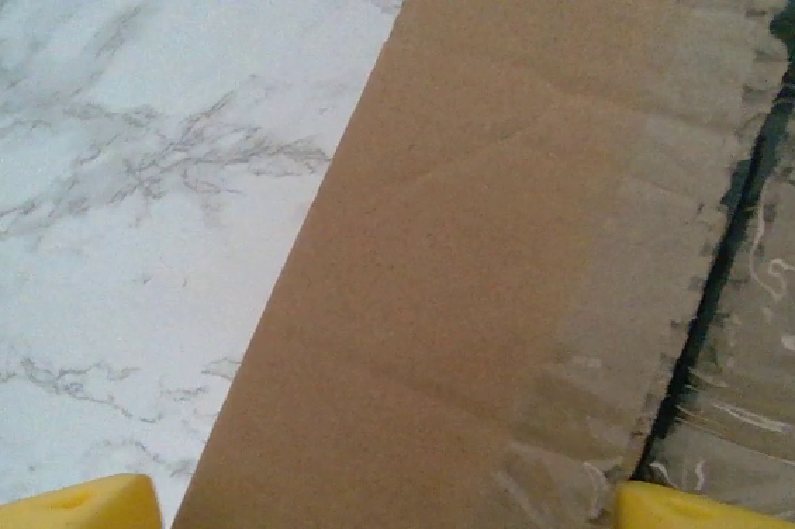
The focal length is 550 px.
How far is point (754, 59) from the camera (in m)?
0.084
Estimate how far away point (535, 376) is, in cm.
8.4
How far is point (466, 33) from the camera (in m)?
0.097
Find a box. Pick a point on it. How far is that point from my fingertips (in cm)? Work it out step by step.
Where the fingertips would meet: pixel (379, 507), depth ≈ 9.5 cm
Box: pixel (449, 387), depth ≈ 8.7 cm
Ahead = object depth - fingertip depth = 8.7 - 9.5 = -0.8 cm
Right of the fingertips ≈ 1.1 cm
Down from the fingertips ≈ -2.1 cm
Distance = sqrt(ahead^2 + right^2 + down^2) = sqrt((-0.8)^2 + 1.1^2 + (-2.1)^2) = 2.5 cm
